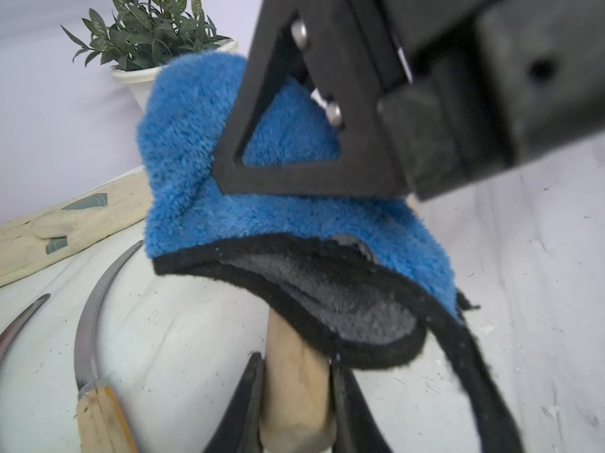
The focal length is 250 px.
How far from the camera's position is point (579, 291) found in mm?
187

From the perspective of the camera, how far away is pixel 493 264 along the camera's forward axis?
213 millimetres

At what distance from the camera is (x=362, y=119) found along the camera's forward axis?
0.060m

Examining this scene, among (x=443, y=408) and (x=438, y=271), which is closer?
(x=438, y=271)

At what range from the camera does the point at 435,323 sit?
6.6cm

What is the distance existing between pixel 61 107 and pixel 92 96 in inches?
1.74

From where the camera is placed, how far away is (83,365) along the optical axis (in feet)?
0.660

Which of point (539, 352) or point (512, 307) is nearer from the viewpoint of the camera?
point (539, 352)

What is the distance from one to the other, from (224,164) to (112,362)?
0.204 m

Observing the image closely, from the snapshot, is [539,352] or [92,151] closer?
[539,352]

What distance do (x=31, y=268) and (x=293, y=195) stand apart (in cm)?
37.3

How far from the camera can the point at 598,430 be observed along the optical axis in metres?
0.137

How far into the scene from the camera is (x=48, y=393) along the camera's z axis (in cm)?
19.7

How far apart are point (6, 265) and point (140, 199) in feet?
0.496

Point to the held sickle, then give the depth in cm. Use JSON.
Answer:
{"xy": [289, 353], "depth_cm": 8.2}

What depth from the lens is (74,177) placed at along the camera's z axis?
0.423 metres

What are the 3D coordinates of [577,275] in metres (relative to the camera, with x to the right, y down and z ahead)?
(0.210, 0.035, 0.195)

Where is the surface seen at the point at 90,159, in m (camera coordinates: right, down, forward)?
(-0.358, -0.107, 0.427)
